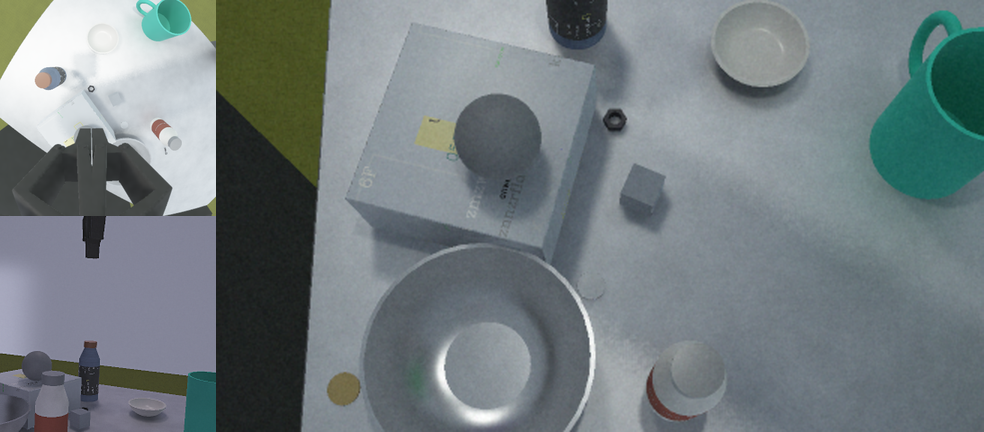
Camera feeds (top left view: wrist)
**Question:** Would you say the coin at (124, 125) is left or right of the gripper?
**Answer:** right

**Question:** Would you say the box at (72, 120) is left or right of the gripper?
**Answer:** left

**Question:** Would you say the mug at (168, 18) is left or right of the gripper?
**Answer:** right

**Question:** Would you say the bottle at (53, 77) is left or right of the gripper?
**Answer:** left

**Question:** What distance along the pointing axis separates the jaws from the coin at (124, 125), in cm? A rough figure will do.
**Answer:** about 30 centimetres

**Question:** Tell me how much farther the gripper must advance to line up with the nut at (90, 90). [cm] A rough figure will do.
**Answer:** about 30 centimetres

